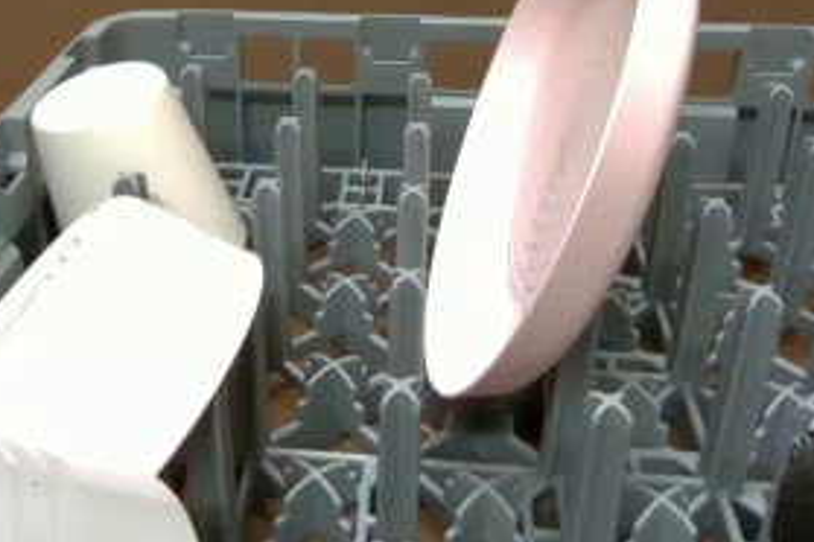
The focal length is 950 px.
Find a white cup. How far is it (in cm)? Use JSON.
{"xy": [109, 120], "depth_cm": 36.6}
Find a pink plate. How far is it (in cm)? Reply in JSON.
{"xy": [564, 152], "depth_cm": 34.6}
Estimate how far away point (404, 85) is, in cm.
48.8
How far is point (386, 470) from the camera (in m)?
0.256
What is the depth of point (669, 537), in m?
0.278
